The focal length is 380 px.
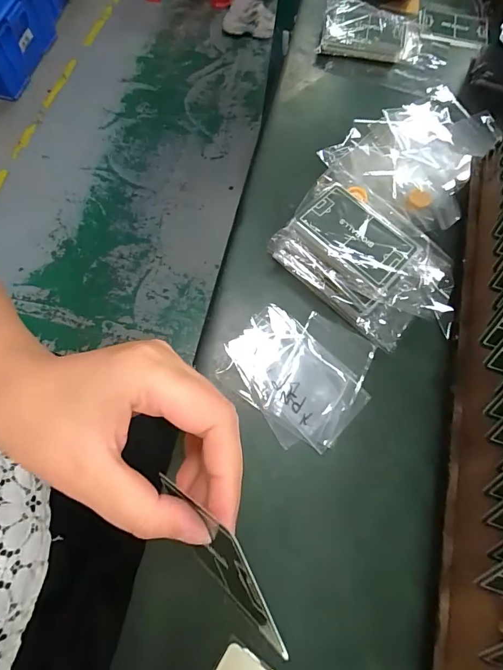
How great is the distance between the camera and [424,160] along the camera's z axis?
361mm

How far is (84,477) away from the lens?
166 millimetres

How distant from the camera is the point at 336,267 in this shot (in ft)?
0.958

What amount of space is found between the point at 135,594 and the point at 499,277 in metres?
0.307

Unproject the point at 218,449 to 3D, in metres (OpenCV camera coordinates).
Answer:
(-0.014, 0.045, 0.166)

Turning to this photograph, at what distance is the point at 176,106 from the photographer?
1322mm

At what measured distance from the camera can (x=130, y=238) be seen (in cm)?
112.2

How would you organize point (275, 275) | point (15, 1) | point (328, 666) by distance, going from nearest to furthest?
point (328, 666) < point (275, 275) < point (15, 1)

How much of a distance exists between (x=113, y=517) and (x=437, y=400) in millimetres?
245

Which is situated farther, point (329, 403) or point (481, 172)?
point (481, 172)

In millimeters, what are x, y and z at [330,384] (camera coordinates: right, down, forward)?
(59, 34, 303)

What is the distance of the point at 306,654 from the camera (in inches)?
10.42

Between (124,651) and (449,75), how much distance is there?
1.942 feet

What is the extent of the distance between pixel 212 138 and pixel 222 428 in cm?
136.8

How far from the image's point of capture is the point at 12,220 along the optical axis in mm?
1123

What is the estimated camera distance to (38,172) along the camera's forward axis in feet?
3.868

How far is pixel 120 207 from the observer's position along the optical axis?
1.155 meters

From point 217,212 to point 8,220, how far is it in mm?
654

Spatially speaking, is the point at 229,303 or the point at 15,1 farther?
the point at 15,1

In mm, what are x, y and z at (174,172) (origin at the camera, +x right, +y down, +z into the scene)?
(-273, -576, 1247)

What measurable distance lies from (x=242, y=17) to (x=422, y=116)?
1.505m

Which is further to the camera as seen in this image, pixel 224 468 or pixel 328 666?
pixel 328 666

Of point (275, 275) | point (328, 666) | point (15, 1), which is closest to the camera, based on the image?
point (328, 666)
